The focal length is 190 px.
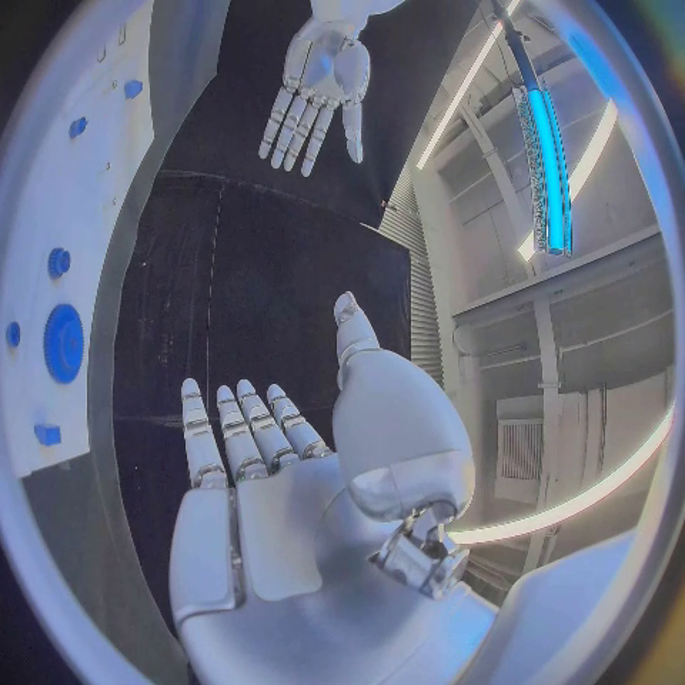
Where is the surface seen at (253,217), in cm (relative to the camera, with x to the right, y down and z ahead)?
(-35.3, -42.6, 71.1)

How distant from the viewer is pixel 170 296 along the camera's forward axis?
561 mm

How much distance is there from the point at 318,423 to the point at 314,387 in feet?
0.435

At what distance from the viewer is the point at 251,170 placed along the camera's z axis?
2.181 feet

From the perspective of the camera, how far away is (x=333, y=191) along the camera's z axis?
88.6 cm

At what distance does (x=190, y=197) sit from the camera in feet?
1.868

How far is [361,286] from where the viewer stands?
97.6 centimetres

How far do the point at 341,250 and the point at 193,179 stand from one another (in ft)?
2.455

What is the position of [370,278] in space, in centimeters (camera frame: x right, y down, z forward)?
(18.5, -27.3, 100.7)

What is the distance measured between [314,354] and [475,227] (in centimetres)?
248.7

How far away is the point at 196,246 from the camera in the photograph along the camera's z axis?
23.85 inches

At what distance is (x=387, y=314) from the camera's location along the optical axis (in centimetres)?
105.7

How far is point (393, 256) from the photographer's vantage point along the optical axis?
1.107 metres

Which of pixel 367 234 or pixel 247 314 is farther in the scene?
pixel 367 234

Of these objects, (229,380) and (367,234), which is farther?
(367,234)

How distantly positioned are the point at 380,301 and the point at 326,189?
0.563 metres
